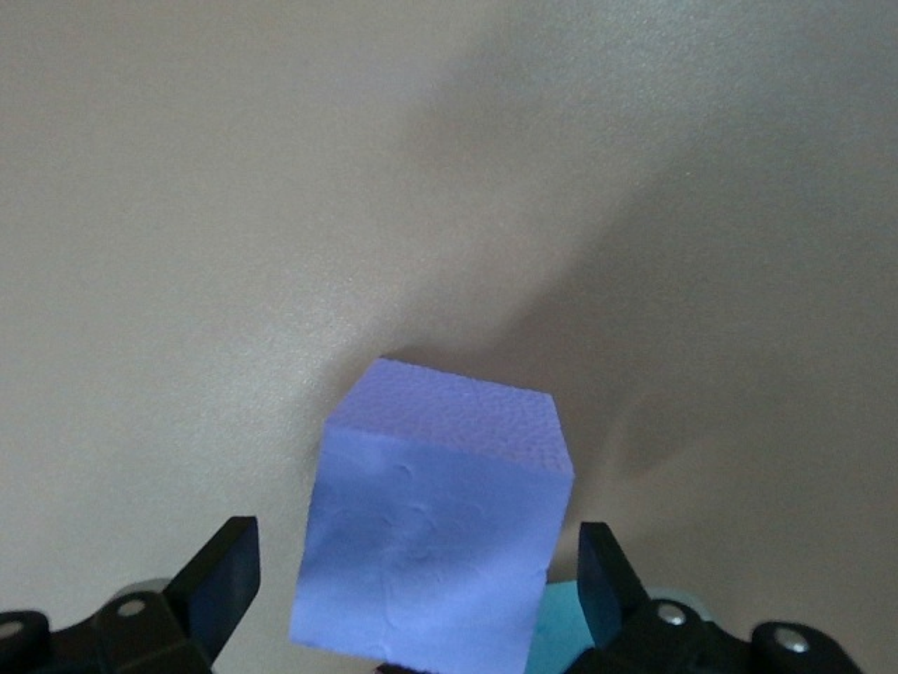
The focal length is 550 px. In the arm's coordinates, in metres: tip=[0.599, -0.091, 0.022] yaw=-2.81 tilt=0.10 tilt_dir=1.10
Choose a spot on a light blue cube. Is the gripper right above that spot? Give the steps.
Light blue cube: at (561, 624)
Spot straight below the gripper: (419, 548)
Error right in the image ~ 0.044 m
Error up in the image ~ -0.028 m
Image right, in the arm's axes = (cos(yaw), sin(yaw)) = (cos(-2.81), sin(-2.81)) = (-0.946, -0.326)
Image up, in the arm's axes = (-sin(yaw), cos(yaw)) = (0.326, -0.946)
Move = error right * image right + error up * image up = 0.044 * (-0.946, -0.326) + (-0.028) * (0.326, -0.946) = (-0.051, 0.012) m
Target = tip + move = (0.599, -0.091) + (-0.051, 0.012) = (0.548, -0.079) m
Length of the move = sqrt((-0.051)**2 + 0.012**2) = 0.052 m
Lined up (within 0.02 m)? 0.052 >= 0.02, so no
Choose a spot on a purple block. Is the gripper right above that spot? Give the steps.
Purple block: at (434, 520)
Spot straight below the gripper: (419, 548)
Error right in the image ~ 0.009 m
Error up in the image ~ 0.026 m
Image right, in the arm's axes = (cos(yaw), sin(yaw)) = (cos(-2.81), sin(-2.81)) = (-0.946, -0.326)
Image up, in the arm's axes = (-sin(yaw), cos(yaw)) = (0.326, -0.946)
Move = error right * image right + error up * image up = 0.009 * (-0.946, -0.326) + 0.026 * (0.326, -0.946) = (0.000, -0.028) m
Target = tip + move = (0.599, -0.091) + (0.000, -0.028) = (0.599, -0.119) m
Length of the move = sqrt(0.000**2 + (-0.028)**2) = 0.028 m
Lined up (within 0.02 m)? 0.028 >= 0.02, so no
